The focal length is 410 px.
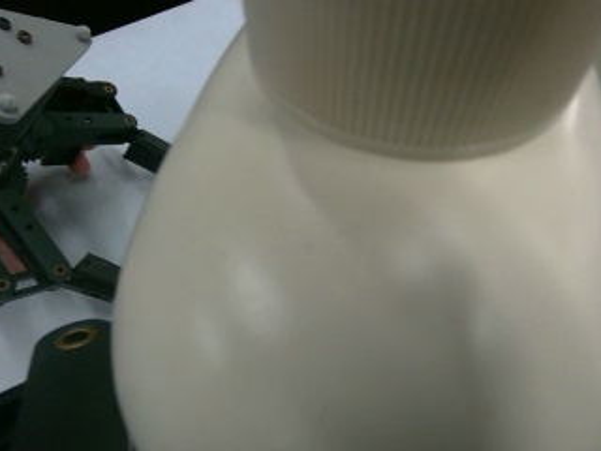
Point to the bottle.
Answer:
[376,262]

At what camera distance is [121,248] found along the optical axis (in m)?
0.252

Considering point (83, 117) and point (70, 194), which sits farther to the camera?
point (70, 194)

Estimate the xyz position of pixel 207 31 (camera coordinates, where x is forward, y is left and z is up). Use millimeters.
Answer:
(378, 85, 179)

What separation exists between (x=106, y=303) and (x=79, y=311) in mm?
14

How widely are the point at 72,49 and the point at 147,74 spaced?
0.178 meters

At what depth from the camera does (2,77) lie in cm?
15.8

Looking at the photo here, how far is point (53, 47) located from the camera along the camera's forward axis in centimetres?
17.3

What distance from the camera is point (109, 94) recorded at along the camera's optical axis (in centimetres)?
24.7

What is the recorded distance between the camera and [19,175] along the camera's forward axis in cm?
20.3

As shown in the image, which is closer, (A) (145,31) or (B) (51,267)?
(B) (51,267)

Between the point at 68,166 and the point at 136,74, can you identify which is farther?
the point at 136,74

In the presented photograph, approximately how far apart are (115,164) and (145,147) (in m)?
0.053

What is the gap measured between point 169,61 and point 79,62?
78 mm

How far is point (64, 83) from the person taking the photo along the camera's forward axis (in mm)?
227

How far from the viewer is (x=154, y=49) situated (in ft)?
1.200

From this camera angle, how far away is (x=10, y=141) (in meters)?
0.185

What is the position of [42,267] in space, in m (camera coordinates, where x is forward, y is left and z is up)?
(0.190, 0.117, -0.019)
